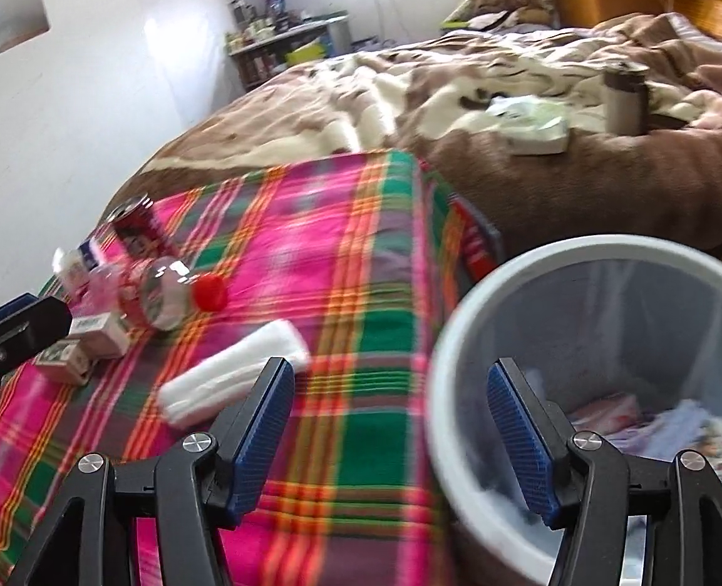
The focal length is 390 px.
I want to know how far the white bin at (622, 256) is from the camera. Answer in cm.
23.2 centimetres
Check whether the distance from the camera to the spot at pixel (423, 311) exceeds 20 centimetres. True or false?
true
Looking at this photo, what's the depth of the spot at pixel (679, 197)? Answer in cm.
40.1 centimetres
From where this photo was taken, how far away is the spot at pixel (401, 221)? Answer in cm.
32.7 centimetres
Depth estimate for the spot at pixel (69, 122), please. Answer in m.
1.091 metres
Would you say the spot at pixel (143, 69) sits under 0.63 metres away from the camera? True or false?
false
